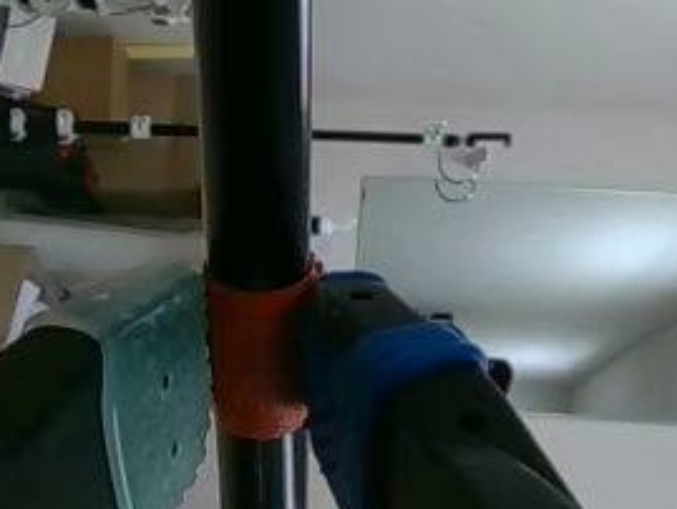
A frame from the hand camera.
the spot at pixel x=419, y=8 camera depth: 2.2 meters
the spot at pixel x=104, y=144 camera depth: 2.5 meters
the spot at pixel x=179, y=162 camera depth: 2.5 meters
